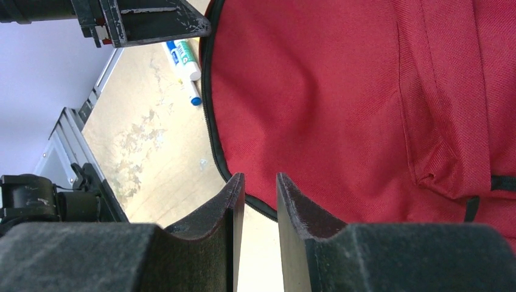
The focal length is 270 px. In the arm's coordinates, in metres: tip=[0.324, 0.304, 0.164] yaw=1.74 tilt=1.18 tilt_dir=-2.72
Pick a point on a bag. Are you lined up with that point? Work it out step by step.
Bag: at (316, 97)
Going straight down, the gripper lands at: (319, 187)
Gap right in the image: about 0.002 m
Gap up in the image: about 0.083 m
Image right, in the arm's axes = (cos(yaw), sin(yaw)) = (cos(1.74), sin(1.74)) = (-0.168, 0.986)
Image up, in the arm's axes = (-sin(yaw), cos(yaw)) = (-0.986, -0.168)
Move = gap right * image right + gap up * image up = 0.002 * (-0.168, 0.986) + 0.083 * (-0.986, -0.168) = (-0.082, -0.012) m
Target = tip + move = (0.324, 0.304) + (-0.082, -0.012) = (0.242, 0.292) m
Distance to move = sqrt((-0.082)^2 + (-0.012)^2) = 0.083 m
Lined up (within 0.02 m)? 0.083 >= 0.02, so no
